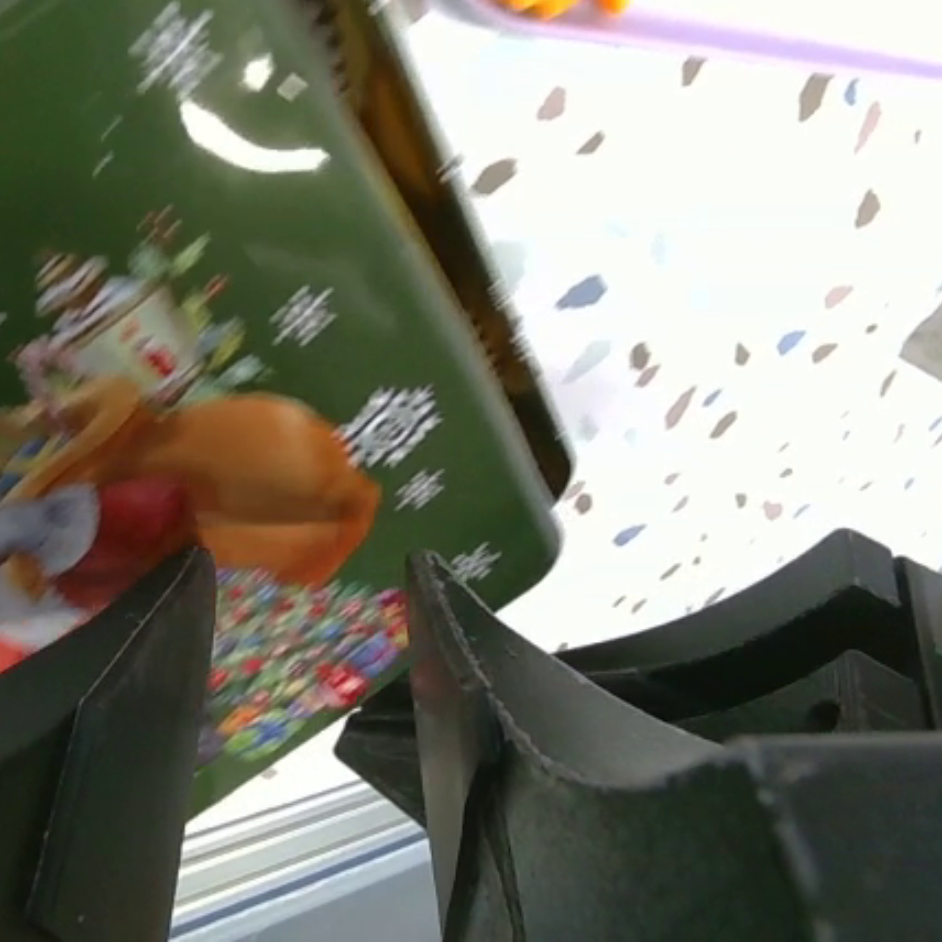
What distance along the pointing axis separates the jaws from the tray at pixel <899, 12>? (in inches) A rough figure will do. about 7 in
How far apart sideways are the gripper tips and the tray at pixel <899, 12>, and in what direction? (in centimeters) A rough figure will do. 18 cm right
